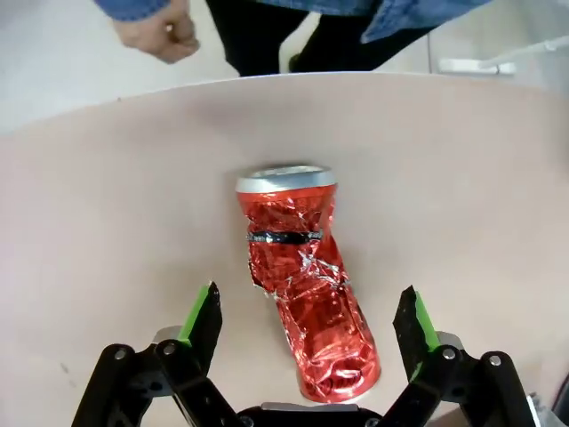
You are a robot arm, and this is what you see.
- the red can at pixel (307, 284) camera range: 154 mm.
- measured distance the surface at (406, 229) to the red can at pixel (307, 284): 85 mm.
- depth of the surface at (172, 175): 175 mm.
- the surface at (482, 351) camera range: 226 mm.
